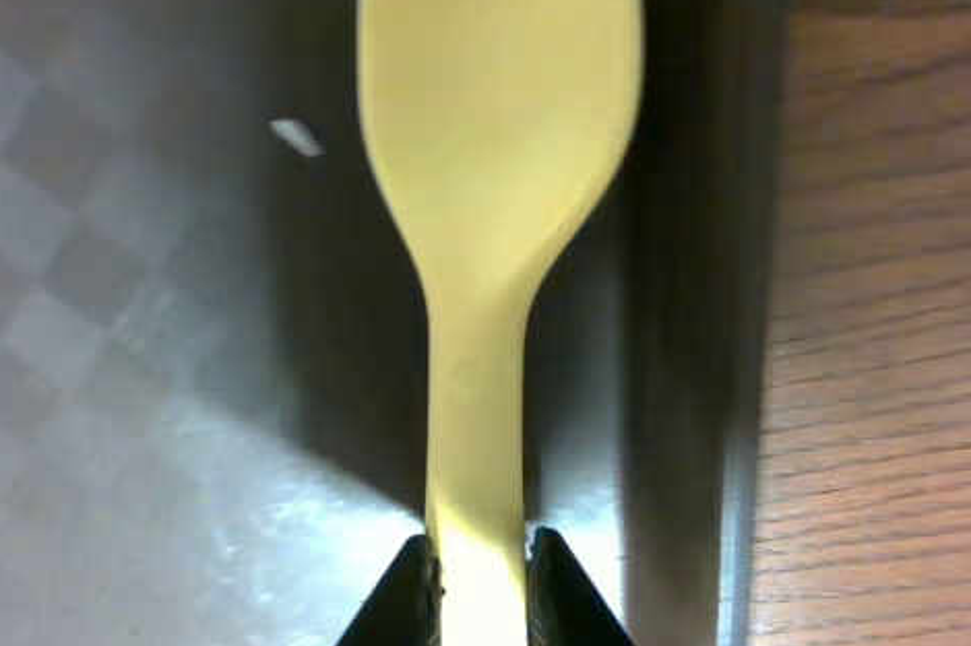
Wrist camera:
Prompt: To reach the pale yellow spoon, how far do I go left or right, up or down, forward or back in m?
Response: Right by 0.004 metres; up by 0.069 metres; forward by 0.014 metres

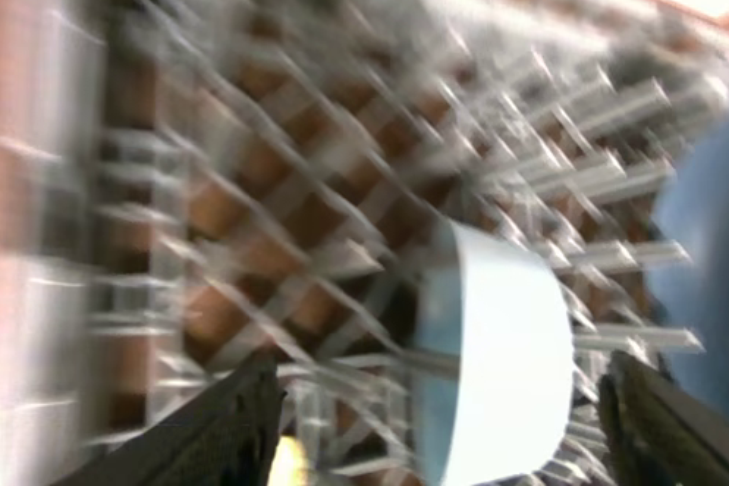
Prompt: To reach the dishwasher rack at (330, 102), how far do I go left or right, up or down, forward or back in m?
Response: Left by 0.061 metres; up by 0.018 metres; forward by 0.211 metres

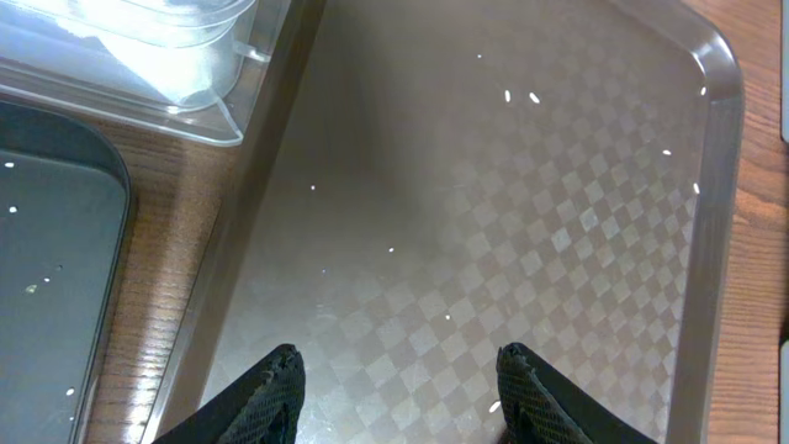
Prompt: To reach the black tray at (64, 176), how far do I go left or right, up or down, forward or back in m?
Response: Left by 0.126 metres; up by 0.021 metres; forward by 0.072 metres

